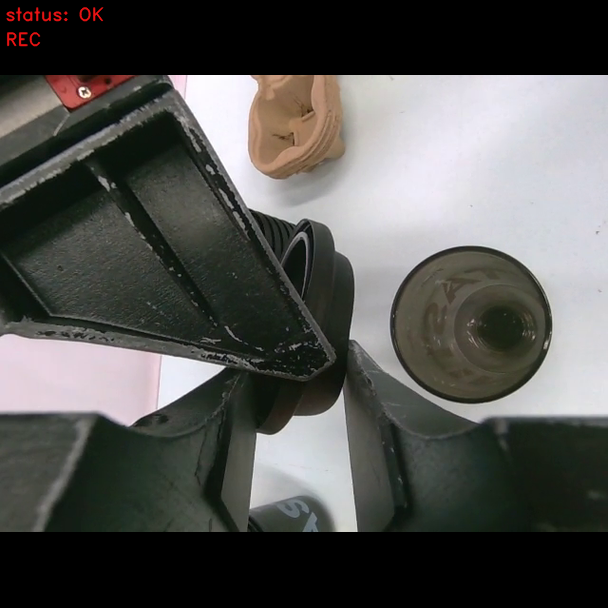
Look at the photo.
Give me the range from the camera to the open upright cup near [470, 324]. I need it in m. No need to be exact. approx. 0.29 meters
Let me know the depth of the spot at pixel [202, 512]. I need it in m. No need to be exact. approx. 0.07 meters
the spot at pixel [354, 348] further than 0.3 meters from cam no
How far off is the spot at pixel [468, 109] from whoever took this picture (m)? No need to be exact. approx. 0.31 meters
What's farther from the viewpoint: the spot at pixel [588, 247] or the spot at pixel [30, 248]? the spot at pixel [588, 247]
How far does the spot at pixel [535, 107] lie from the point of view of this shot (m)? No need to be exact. approx. 0.28 meters
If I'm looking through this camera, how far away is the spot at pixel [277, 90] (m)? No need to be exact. approx. 0.38 meters
